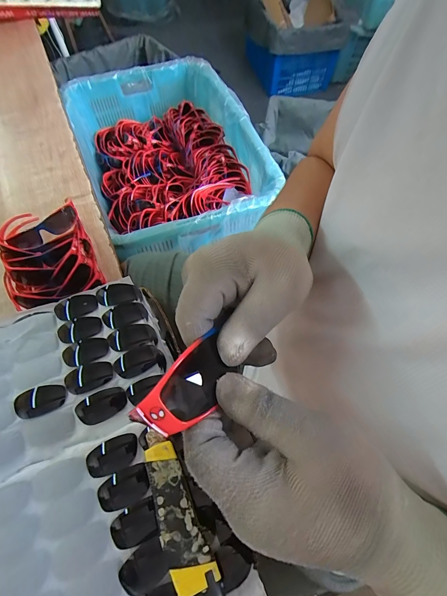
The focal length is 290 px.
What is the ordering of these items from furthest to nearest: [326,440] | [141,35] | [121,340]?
[141,35], [121,340], [326,440]

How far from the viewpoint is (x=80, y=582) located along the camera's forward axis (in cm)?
27.5

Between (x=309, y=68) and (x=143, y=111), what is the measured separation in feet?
6.003

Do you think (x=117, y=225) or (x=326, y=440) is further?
(x=117, y=225)

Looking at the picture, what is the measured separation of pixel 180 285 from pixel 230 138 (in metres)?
0.679

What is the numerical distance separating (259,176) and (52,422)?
72.3 cm

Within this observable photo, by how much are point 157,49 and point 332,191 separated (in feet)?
8.268

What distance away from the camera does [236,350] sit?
17.5 cm

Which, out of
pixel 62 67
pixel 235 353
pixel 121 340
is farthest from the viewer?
pixel 62 67

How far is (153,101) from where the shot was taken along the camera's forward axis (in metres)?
1.051

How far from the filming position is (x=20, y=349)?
1.209ft

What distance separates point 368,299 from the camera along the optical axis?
23.2cm

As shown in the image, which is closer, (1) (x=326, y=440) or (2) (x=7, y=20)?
(1) (x=326, y=440)

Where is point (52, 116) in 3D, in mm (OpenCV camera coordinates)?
(-426, -454, 734)

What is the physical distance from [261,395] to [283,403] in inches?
0.48

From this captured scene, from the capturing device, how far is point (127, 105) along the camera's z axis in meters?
1.037

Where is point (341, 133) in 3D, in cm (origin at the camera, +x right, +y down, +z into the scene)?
(11.3, -15.7, 28.0)

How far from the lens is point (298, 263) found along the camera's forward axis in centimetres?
19.9

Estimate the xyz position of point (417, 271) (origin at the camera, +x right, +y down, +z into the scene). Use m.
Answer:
(0.130, -0.018, 0.197)

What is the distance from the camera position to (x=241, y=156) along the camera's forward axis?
91.1 centimetres

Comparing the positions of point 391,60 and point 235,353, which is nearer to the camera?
point 235,353

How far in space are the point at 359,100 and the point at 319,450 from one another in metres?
0.275

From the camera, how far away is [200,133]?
989mm
